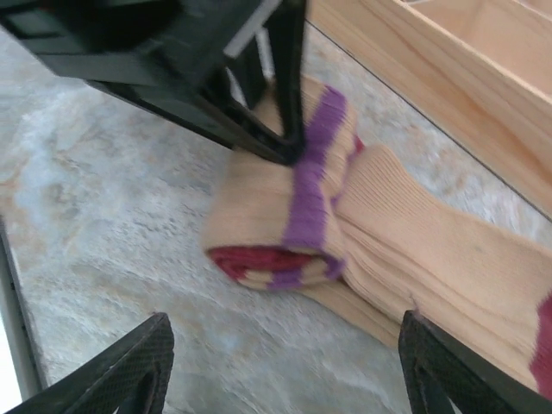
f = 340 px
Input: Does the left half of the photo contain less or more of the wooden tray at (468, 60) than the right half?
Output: less
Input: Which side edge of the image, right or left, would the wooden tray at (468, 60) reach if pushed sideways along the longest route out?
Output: left
